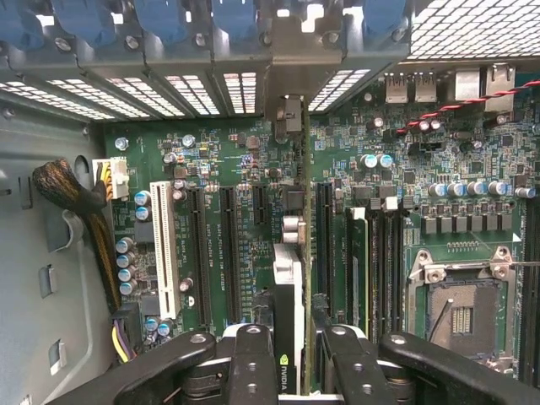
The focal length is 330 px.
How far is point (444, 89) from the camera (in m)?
0.20
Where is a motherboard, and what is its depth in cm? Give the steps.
Position in the image: (417, 213)
Edges: (111, 206), (524, 235)
Span in pixels = √((524 - 111)² + (235 - 206)²) = 414 px
True span ≈ 27.8 cm
Distance = focal length · true span / span in pixels = 330 · 27.8 / 414 = 22.2 cm
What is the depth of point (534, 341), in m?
0.23
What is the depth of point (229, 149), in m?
0.21
